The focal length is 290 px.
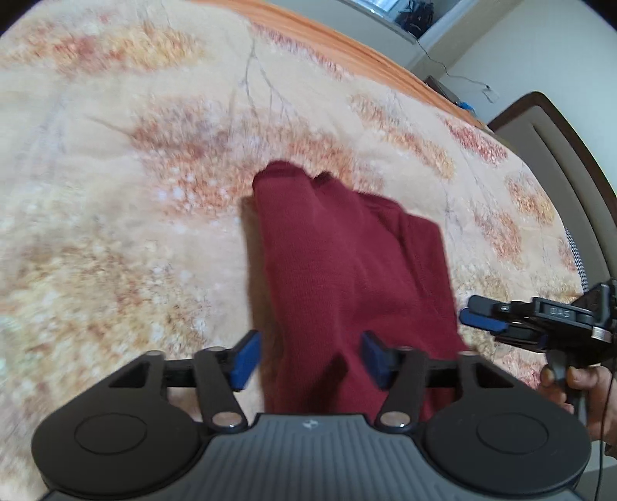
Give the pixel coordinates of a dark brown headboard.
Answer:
(571,154)

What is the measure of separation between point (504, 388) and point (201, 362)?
3.73 inches

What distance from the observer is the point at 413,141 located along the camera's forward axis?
443mm

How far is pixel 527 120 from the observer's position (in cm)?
133.5

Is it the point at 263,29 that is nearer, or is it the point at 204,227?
the point at 204,227

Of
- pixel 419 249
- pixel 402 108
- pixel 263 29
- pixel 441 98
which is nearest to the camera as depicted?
pixel 419 249

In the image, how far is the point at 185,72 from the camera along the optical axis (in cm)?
23.6

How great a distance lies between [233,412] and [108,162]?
0.21 metres

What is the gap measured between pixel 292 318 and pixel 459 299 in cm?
25.7

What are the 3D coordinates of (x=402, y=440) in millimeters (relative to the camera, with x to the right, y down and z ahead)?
(19, 37, 53)

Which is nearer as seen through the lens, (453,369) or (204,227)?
(453,369)

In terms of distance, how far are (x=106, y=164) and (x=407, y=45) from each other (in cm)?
284.4

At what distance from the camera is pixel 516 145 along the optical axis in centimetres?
142.8

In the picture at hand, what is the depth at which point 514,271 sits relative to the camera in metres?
0.48

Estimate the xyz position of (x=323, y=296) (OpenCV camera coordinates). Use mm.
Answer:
(6, 16, 170)

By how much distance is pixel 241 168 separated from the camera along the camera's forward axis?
9.67 inches

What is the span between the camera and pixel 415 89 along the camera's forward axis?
3.504 ft

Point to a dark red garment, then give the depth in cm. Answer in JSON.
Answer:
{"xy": [347, 270], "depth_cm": 19.3}

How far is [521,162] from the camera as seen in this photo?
0.68m
